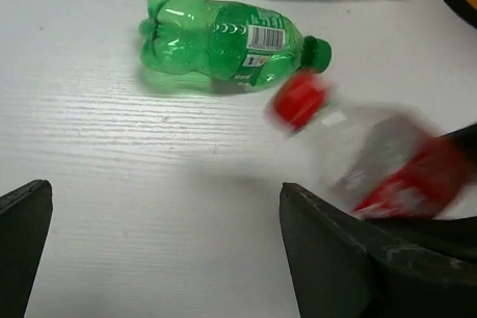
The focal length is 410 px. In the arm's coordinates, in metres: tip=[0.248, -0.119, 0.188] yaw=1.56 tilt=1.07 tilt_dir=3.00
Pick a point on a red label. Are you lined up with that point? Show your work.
Red label: at (429, 182)
Where the gripper would land, going straight down: (121, 203)
Offset right in the image ≈ 0.124 m
Offset up in the image ≈ 0.005 m
Image right, in the arm's axes = (cos(yaw), sin(yaw)) = (cos(1.56), sin(1.56)) = (0.011, 1.000)
Image up, in the arm's axes = (-sin(yaw), cos(yaw)) = (-1.000, 0.011)
Move = offset right · image right + offset up · image up = 0.124 · (0.011, 1.000) + 0.005 · (-1.000, 0.011) = (-0.004, 0.124) m
Target = tip + move = (0.248, -0.119) + (-0.004, 0.124) = (0.244, 0.005) m
Distance to move = √((-0.004)² + 0.124²) = 0.124 m
Lined up (within 0.02 m)? 0.124 ≥ 0.02, so no
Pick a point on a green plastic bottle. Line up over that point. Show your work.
Green plastic bottle: at (244, 45)
Where the gripper would land, going straight down: (121, 203)
Offset right in the image ≈ 0.080 m
Offset up in the image ≈ 0.112 m
Image right, in the arm's axes = (cos(yaw), sin(yaw)) = (cos(1.56), sin(1.56)) = (0.011, 1.000)
Image up, in the arm's axes = (-sin(yaw), cos(yaw)) = (-1.000, 0.011)
Move = offset right · image right + offset up · image up = 0.080 · (0.011, 1.000) + 0.112 · (-1.000, 0.011) = (-0.111, 0.081) m
Target = tip + move = (0.248, -0.119) + (-0.111, 0.081) = (0.137, -0.038) m
Distance to move = √((-0.111)² + 0.081²) = 0.137 m
Lined up to begin with (within 0.02 m)? 0.137 ≥ 0.02, so no
